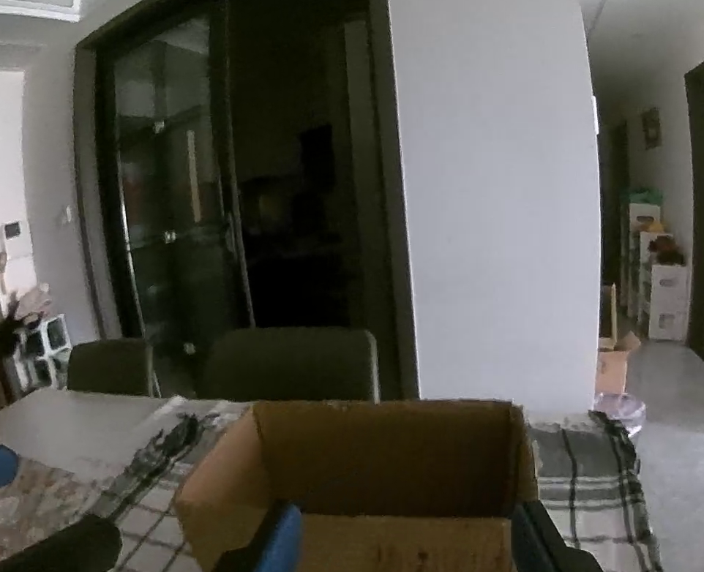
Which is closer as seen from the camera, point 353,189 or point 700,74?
point 353,189

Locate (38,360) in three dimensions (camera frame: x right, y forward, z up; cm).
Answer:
(-162.9, 190.5, -27.1)

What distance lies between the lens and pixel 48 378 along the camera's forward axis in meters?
1.939

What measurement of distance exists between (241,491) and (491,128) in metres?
1.218

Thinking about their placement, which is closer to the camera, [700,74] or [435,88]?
[435,88]

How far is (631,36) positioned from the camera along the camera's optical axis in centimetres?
240.0

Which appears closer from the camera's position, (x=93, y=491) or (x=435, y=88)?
(x=93, y=491)

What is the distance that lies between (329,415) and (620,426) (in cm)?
40.7

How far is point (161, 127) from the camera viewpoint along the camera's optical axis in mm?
1774

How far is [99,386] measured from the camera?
96.9 cm

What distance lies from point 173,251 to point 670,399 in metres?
2.573

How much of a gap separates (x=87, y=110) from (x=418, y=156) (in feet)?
5.426

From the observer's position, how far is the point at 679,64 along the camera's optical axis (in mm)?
2404

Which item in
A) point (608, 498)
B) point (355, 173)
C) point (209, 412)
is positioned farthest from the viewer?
point (355, 173)

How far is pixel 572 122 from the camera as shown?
116.1 cm

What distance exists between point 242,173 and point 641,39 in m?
2.840

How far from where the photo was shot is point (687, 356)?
2.468 metres

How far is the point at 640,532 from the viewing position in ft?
1.030

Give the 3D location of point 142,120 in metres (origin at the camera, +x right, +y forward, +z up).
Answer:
(-0.946, 1.800, 0.790)

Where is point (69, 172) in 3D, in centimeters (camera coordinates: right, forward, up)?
(-137.6, 186.2, 63.1)

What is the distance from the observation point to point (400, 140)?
1.341 metres

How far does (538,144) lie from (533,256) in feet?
1.122

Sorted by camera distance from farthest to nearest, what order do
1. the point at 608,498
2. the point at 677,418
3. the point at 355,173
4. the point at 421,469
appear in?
1. the point at 677,418
2. the point at 355,173
3. the point at 608,498
4. the point at 421,469
